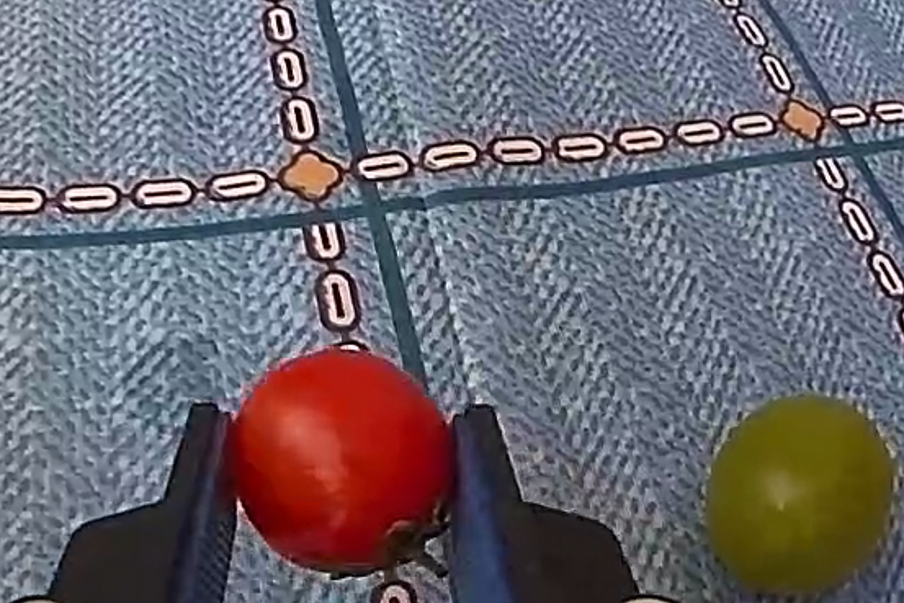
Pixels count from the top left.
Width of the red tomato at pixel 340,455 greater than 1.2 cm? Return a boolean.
True
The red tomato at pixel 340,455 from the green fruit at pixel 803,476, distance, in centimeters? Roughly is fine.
I get 8 cm.
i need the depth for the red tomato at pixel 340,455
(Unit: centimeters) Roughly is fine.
It's about 11 cm away.
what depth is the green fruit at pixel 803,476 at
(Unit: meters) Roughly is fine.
That's 0.14 m.
